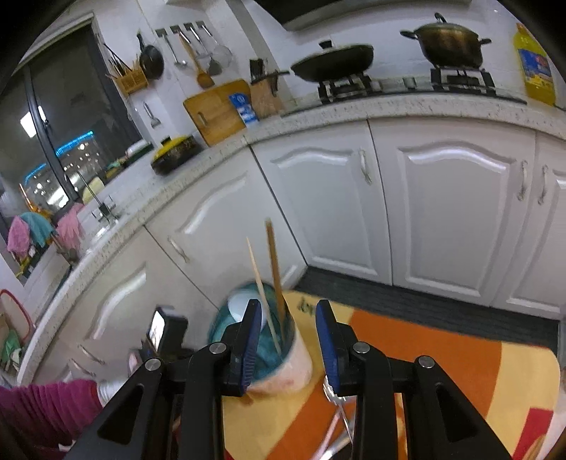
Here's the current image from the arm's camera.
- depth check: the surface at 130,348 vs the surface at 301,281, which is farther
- the surface at 301,281
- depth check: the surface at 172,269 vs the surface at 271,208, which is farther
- the surface at 271,208
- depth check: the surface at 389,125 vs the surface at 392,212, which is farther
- the surface at 392,212
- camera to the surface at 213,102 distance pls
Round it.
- 83cm
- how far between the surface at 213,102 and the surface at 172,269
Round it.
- 80cm
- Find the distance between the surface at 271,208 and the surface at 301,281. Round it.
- 44cm
